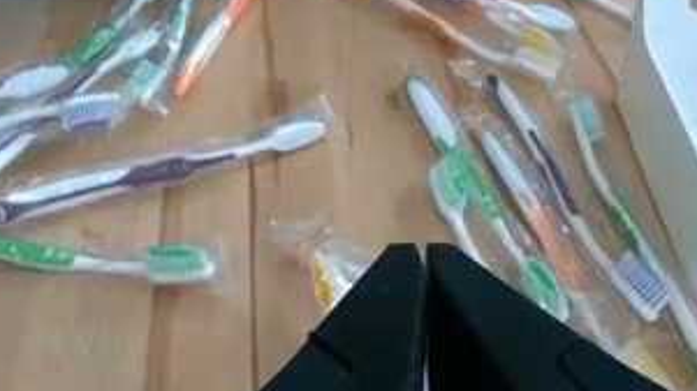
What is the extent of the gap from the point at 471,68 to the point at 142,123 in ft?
0.64

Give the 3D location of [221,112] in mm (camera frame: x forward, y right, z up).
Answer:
(423, -71, 47)

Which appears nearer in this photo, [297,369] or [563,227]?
[297,369]

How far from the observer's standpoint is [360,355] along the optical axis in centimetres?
7.2

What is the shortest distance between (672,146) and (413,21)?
19.5 cm

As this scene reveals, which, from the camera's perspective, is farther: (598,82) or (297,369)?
(598,82)

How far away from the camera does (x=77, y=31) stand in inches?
18.46

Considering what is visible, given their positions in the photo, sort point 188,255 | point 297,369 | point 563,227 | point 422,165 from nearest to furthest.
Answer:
point 297,369, point 188,255, point 563,227, point 422,165

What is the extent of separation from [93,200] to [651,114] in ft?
0.94

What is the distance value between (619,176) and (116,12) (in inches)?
12.64

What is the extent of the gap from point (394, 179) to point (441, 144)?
3.4 cm

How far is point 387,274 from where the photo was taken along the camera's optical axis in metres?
0.10

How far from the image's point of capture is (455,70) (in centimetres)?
45.5

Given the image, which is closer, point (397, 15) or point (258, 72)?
point (258, 72)

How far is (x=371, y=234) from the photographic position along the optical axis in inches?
14.46

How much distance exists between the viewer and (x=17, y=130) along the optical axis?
0.39 meters

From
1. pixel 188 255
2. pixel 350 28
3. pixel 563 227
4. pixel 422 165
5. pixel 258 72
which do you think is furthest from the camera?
pixel 350 28

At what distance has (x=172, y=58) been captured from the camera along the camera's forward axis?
438 mm

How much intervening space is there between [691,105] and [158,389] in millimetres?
332

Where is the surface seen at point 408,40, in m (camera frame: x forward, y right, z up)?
(0.476, 0.038, 0.099)

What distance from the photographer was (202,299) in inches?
13.31

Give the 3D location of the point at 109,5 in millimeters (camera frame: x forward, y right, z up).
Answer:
(491, -156, 125)

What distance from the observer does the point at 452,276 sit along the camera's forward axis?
93 millimetres
